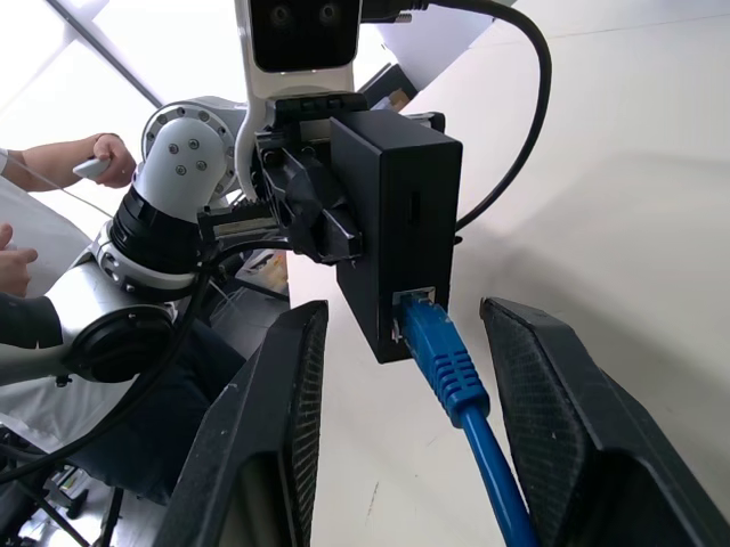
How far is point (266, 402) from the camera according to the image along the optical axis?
0.063 m

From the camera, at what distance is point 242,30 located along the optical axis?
152mm

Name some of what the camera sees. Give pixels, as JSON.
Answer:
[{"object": "blue Ethernet cable", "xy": [447, 361]}]

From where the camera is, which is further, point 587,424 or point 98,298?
point 98,298

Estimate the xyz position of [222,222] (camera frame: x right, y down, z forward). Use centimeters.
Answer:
(-5.7, -2.1, 19.0)

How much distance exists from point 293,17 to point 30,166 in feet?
3.223

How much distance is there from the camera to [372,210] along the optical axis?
0.110 metres

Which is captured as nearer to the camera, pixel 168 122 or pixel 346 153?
pixel 346 153

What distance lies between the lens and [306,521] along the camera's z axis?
6.9 centimetres

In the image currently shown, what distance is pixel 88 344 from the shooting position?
0.838ft

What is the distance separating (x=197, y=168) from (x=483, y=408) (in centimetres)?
22.3

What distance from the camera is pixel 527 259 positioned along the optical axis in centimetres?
26.2

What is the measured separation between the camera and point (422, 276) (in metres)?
0.118

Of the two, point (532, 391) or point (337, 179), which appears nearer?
point (532, 391)

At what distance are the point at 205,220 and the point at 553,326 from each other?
0.150m

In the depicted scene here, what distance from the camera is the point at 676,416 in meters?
0.155

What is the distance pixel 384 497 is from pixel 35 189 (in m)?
0.991

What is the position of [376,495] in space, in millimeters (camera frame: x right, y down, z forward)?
(9, 106, 215)
